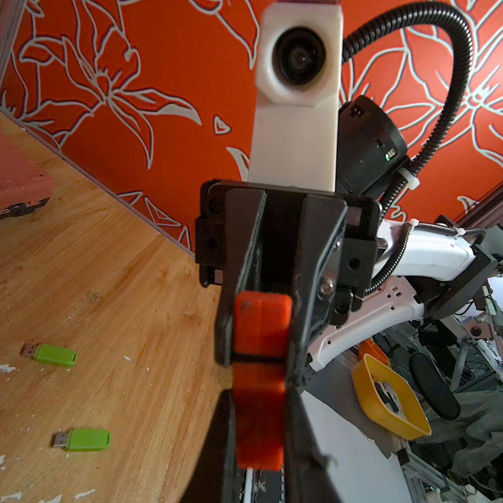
### Ignore everything else; how wide is the orange usb drive in cm?
1.5 centimeters

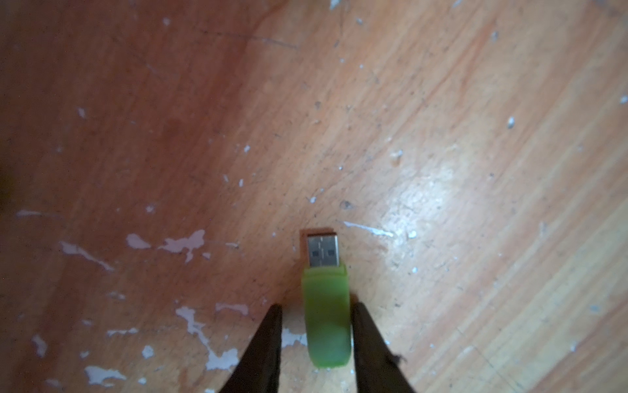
### Ignore everything else; how wide is the uncapped USB drive in cm?
1.8 centimeters

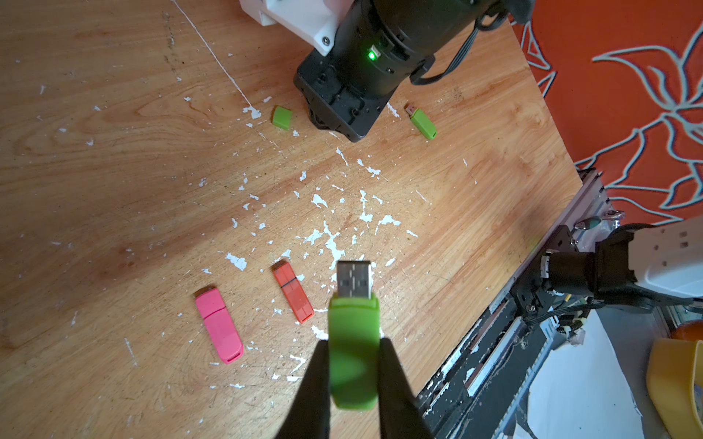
### Ignore everything else; how wide is the green usb drive at (354, 337) in cm?
1.8 centimeters

